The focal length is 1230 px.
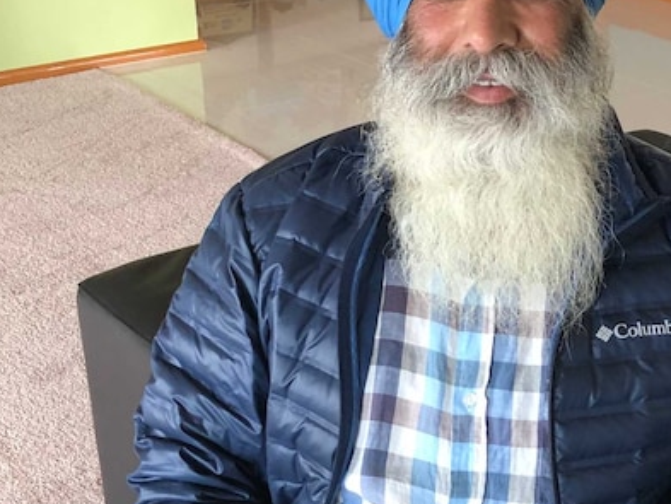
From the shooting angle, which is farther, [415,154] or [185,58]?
[185,58]

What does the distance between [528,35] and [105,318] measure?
0.65 m

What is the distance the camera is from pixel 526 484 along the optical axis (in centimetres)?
115

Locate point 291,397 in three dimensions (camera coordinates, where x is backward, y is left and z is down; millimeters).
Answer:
(-1208, 41, 139)

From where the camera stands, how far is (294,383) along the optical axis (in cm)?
120

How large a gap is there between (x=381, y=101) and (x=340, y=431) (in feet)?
1.09

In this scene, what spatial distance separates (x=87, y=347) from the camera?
63.5 inches

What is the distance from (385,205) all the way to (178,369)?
0.87 ft

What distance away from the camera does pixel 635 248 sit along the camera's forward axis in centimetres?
117

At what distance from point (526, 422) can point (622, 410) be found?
9cm

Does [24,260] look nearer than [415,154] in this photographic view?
No

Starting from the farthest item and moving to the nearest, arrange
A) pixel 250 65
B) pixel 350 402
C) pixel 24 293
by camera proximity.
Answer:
pixel 250 65 → pixel 24 293 → pixel 350 402

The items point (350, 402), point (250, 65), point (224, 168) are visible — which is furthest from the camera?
point (250, 65)

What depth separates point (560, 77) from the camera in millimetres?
1188

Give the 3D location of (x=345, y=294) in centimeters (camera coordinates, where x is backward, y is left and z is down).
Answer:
(-118, -1, 4)

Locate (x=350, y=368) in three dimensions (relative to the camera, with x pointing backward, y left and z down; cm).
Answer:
(-118, -2, 11)

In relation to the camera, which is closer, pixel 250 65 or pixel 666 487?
pixel 666 487

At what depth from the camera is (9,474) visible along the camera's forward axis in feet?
7.58

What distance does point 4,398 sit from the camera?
8.28ft

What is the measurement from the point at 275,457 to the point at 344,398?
0.35ft

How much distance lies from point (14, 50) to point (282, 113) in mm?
1002

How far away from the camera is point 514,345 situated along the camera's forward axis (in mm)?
1176

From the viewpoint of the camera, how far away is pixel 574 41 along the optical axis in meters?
1.20
